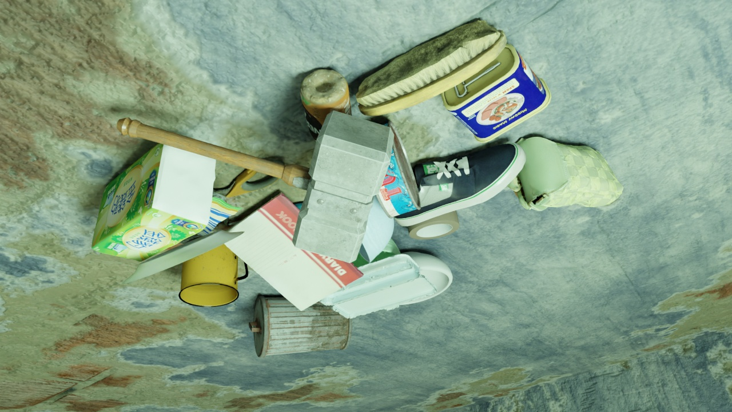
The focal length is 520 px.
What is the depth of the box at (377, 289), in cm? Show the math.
Edge pixels: (320, 302), (448, 268)
Physical size ≈ 25.3 cm
Apparent size = sqrt((448 - 320)^2 + (302 - 268)^2) = 132 px
Distance = focal length * physical size / apparent size = 520 * 25.3 / 132 = 99.7 cm
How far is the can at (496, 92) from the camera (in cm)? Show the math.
Edge pixels: (462, 124), (532, 71)
Physical size ≈ 11.6 cm
Apparent size = sqrt((532 - 462)^2 + (124 - 71)^2) = 88 px
Distance = focal length * physical size / apparent size = 520 * 11.6 / 88 = 68.5 cm
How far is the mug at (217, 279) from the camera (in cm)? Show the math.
Edge pixels: (181, 275), (248, 275)
Physical size ≈ 11.9 cm
Apparent size = 248 - 181 = 67 px
Distance = focal length * physical size / apparent size = 520 * 11.9 / 67 = 92.4 cm
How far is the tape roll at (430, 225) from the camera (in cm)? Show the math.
Edge pixels: (410, 236), (458, 220)
Physical size ≈ 9.4 cm
Apparent size = sqrt((458 - 410)^2 + (236 - 220)^2) = 51 px
Distance = focal length * physical size / apparent size = 520 * 9.4 / 51 = 95.8 cm
